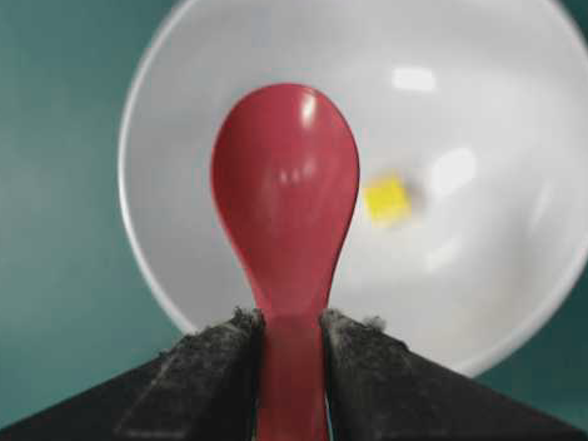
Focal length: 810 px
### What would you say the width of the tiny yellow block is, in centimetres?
1.5 cm

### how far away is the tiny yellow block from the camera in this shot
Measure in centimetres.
28.7 cm

